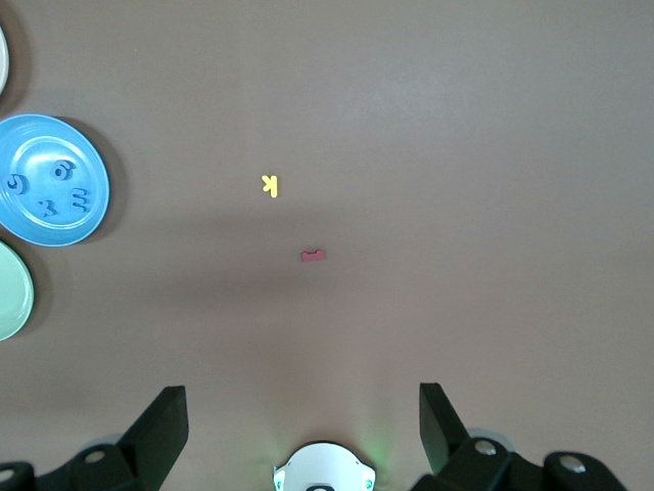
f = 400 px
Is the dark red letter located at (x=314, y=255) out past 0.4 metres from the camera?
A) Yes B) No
A) Yes
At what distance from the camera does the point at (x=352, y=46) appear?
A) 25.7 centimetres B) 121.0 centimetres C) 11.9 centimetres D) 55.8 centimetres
D) 55.8 centimetres
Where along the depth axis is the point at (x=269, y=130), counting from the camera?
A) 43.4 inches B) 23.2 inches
B) 23.2 inches
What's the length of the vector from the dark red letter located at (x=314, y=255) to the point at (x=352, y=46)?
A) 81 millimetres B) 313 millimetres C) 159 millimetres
B) 313 millimetres
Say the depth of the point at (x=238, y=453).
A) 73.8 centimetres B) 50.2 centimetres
A) 73.8 centimetres
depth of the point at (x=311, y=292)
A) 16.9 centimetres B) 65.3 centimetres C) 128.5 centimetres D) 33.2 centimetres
B) 65.3 centimetres
